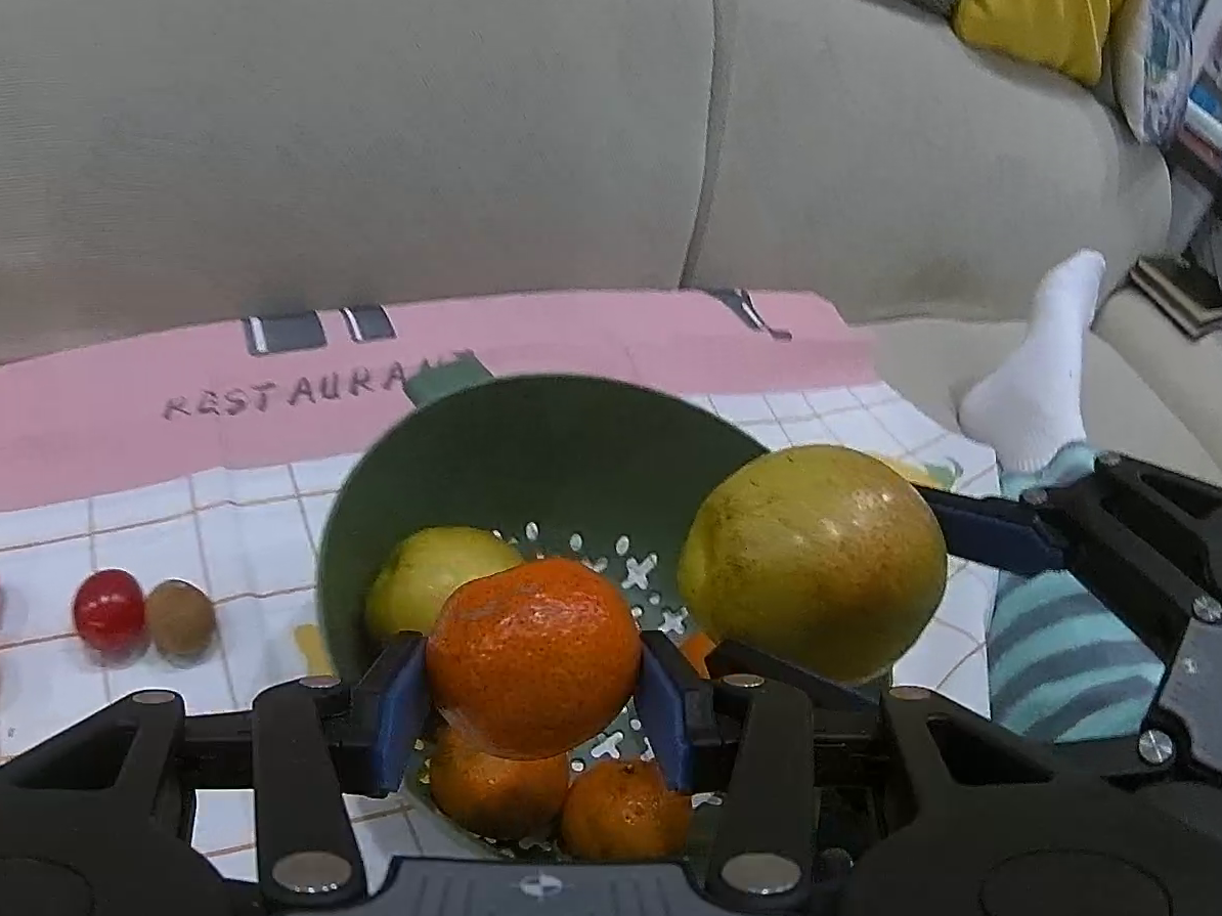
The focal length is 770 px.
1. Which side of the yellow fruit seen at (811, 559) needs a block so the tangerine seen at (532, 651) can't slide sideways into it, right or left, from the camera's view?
left
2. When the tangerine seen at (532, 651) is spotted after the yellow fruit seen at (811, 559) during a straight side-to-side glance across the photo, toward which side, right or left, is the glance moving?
left
